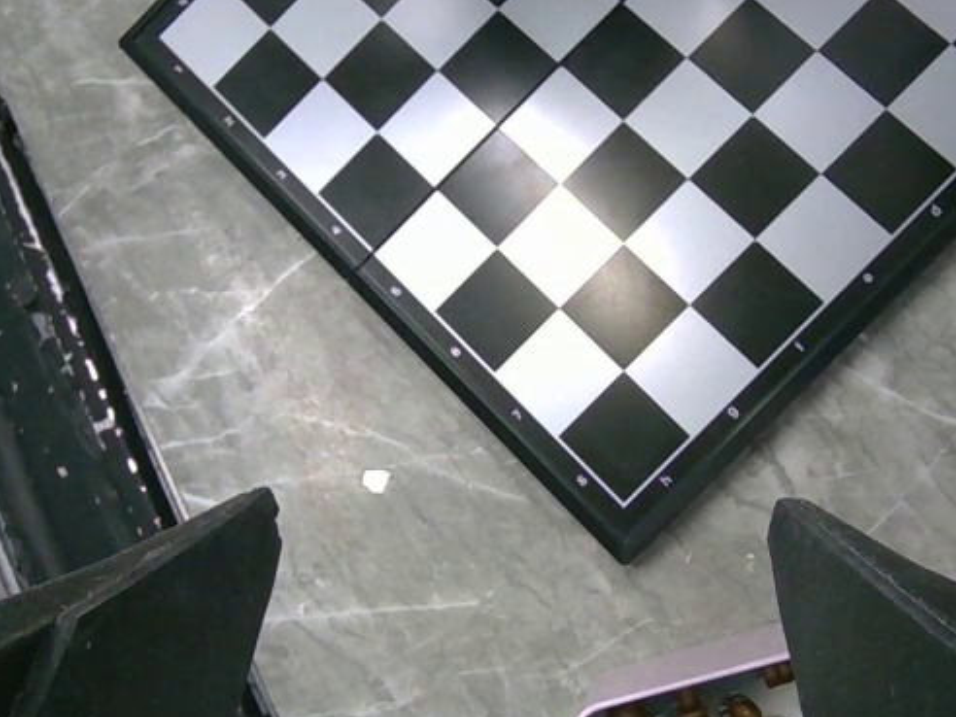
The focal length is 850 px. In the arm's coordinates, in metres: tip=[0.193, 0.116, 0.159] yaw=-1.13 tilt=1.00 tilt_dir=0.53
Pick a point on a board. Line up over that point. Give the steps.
Board: pixel (624, 158)
Going straight down, the gripper lands at: (594, 517)
Offset right in the picture ≈ 0.011 m
Offset up in the picture ≈ 0.125 m
Picture right, in the arm's axes = (cos(yaw), sin(yaw)) = (cos(-1.13), sin(-1.13)) = (0.427, -0.904)
Picture up, in the arm's axes = (-sin(yaw), cos(yaw)) = (0.904, 0.427)
Move = offset right × picture right + offset up × picture up = 0.011 × (0.427, -0.904) + 0.125 × (0.904, 0.427) = (0.118, 0.043) m
Target = tip + move = (0.193, 0.116) + (0.118, 0.043) = (0.311, 0.159) m
Length of the move = √(0.118² + 0.043²) = 0.126 m
Lined up to begin with (within 0.02 m)? 0.126 ≥ 0.02, so no
